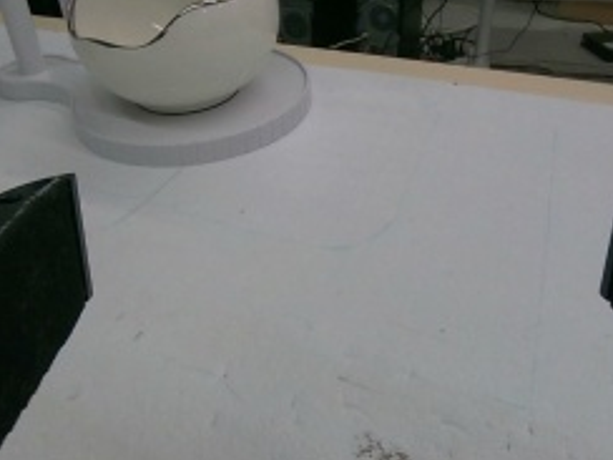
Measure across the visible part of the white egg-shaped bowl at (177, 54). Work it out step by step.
True size ≈ 12.4 cm
Edges: (73, 46), (276, 1)
Size in the image = √((276 - 73)² + (46 - 1)²) = 208 px
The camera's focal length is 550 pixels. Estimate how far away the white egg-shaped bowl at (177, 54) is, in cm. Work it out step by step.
Distance from the camera = focal length × true size / size in the image = 550 × 12.4 / 208 = 32.8 cm
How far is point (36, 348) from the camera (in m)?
0.07
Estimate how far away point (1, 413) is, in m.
0.07
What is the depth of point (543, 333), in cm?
21.4
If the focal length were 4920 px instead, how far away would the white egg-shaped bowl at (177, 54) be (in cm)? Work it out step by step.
Distance from the camera = focal length × true size / size in the image = 4920 × 12.4 / 208 = 293.3 cm
